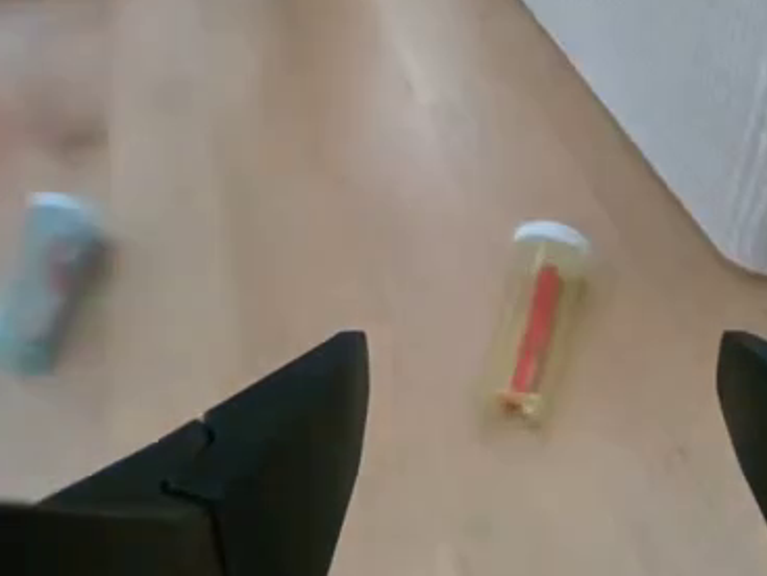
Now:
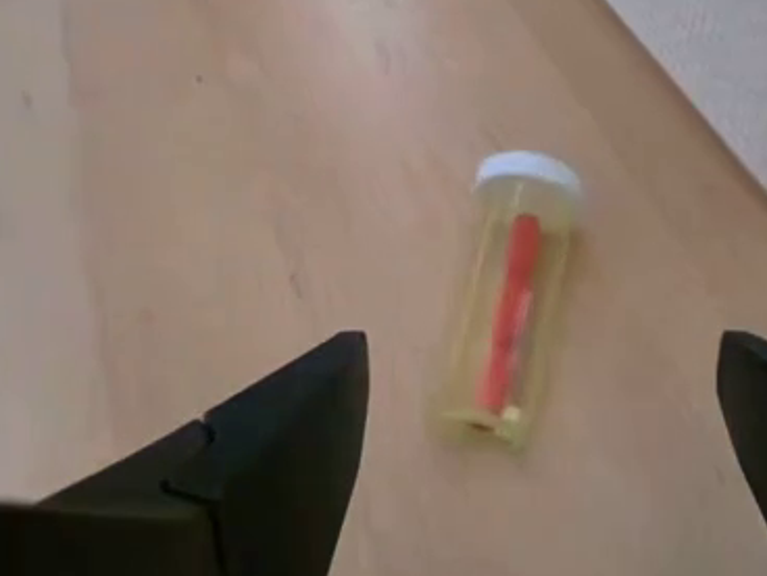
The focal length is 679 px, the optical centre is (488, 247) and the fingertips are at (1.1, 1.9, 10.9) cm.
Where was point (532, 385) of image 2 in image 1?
[549, 383]
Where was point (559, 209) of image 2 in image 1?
[573, 263]
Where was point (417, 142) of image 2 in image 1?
[473, 220]
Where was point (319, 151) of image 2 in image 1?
[401, 225]
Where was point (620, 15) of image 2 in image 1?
[621, 125]
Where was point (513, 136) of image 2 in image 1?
[542, 213]
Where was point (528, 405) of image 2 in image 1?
[546, 396]
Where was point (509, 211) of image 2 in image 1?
[535, 262]
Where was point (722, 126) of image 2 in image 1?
[687, 204]
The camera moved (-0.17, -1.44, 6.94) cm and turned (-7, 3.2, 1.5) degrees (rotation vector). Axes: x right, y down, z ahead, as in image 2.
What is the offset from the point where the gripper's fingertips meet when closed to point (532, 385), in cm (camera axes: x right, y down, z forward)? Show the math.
In image 1: (549, 383)
Lens distortion: small
Without the rotation = (549, 383) rotated by (7, -3.2, -1.5) degrees = (513, 297)
Shift in y = 297 - 385 = -88 px
Pixels from centre = 297 - 247 = 50 px
Depth = (focal length * move down - pixels from centre * move ahead) / shift = (679 * (-1.44) - 50 * 6.94) / (-88) = (-977.76 - 347) / (-88) = -1324.76 / (-88) = 15.1 cm
Right of the camera = (x - centre x) * depth / focal length = (532 - 488) * 15.1 / 679 = 1.0 cm
Down from the camera = (y - centre y) * depth / focal length = (385 - 247) * 15.1 / 679 = 3.1 cm
Offset = (right, down, depth) - fingertips = (1.0, 3.1, 15.1) - (1.1, 1.9, 10.9) = (-0.1, 1.2, 4.2) cm
Between the fingers? no
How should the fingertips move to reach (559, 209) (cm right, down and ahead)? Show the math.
In image 1: (573, 263)
Lens distortion: small
Without the rotation = (573, 263) rotated by (7, -3.2, -1.5) degrees = (534, 178)
Shift in y = 178 - 209 = -31 px
Pixels from centre = 178 - 247 = -69 px
Depth = (focal length * move down - pixels from centre * move ahead) / shift = (679 * (-1.44) - (-69) * 6.94) / (-31) = (-977.76 - (-478.86)) / (-31) = -498.9 / (-31) = 16.1 cm
Right of the camera = (x - centre x) * depth / focal length = (559 - 488) * 16.1 / 679 = 1.7 cm
Down from the camera = (y - centre y) * depth / focal length = (209 - 247) * 16.1 / 679 = -0.9 cm
Offset = (right, down, depth) - fingertips = (1.7, -0.9, 16.1) - (1.1, 1.9, 10.9) = (0.6, -2.8, 5.2) cm
Between the fingers? no
